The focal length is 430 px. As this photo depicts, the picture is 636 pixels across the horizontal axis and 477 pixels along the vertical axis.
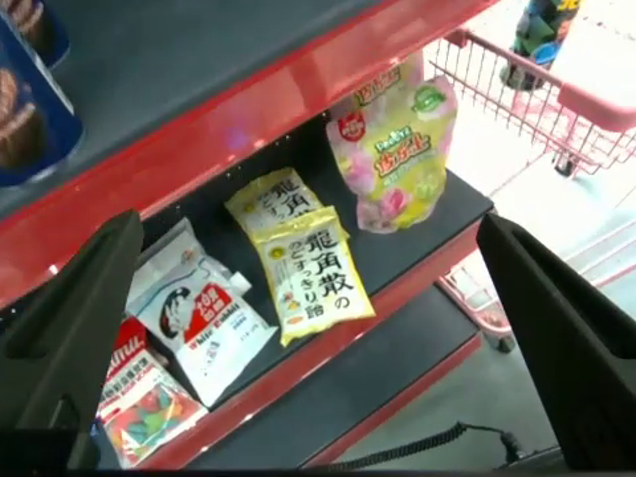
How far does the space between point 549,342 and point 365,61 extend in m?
0.229

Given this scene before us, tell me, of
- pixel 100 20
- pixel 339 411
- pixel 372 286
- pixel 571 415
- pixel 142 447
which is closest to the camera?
pixel 571 415

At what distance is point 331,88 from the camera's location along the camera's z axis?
10.90 inches

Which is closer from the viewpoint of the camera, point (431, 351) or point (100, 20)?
point (100, 20)

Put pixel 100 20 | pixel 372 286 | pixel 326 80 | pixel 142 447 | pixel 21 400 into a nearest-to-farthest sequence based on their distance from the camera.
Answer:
pixel 21 400, pixel 326 80, pixel 100 20, pixel 142 447, pixel 372 286

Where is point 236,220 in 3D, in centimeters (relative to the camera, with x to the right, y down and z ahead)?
(-13.7, -2.9, 71.7)

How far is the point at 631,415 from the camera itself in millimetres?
74

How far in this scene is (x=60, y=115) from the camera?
8.77 inches

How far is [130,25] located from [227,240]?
420 millimetres

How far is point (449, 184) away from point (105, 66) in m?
0.550

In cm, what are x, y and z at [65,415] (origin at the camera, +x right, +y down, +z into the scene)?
(-4.7, 3.3, 7.6)

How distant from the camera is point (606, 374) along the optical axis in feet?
0.262

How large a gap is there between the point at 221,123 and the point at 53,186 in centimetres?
9.9

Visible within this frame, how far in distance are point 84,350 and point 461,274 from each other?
1027 millimetres

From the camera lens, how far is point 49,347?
0.076m

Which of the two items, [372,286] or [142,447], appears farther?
[372,286]

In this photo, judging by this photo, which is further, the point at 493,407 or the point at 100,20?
the point at 493,407

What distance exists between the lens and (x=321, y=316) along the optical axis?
587 millimetres

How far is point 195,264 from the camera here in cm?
62.6

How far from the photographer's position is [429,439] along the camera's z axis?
0.941m

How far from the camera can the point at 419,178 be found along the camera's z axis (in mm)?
619

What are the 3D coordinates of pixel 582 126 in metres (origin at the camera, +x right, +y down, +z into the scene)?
(0.314, -0.133, 0.548)

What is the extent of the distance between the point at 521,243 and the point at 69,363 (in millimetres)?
107
